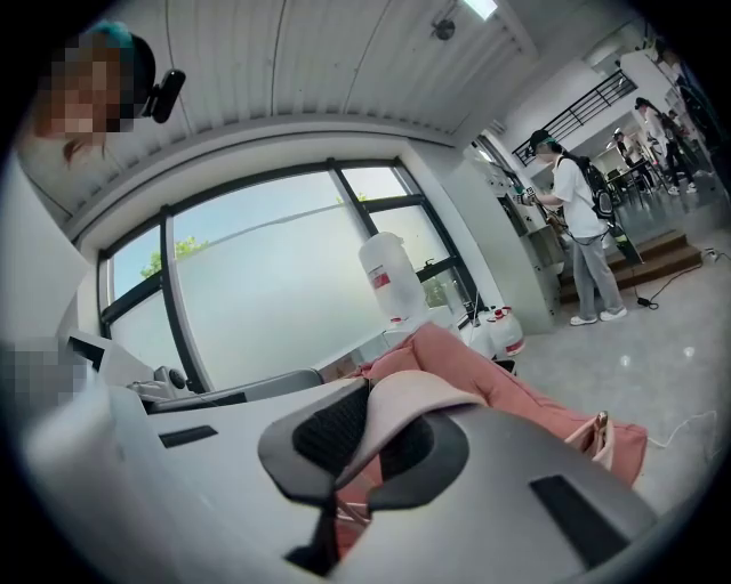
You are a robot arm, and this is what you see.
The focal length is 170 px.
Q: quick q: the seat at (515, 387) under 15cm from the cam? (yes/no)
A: no
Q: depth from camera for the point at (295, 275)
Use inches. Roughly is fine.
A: It's about 51in away.
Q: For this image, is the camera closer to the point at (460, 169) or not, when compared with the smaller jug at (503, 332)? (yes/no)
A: no
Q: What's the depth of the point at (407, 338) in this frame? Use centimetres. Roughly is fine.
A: I'd say 64cm.
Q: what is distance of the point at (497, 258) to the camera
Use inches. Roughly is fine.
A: About 58in from the camera.
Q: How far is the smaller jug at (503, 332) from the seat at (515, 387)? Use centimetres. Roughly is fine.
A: Straight line: 103cm.
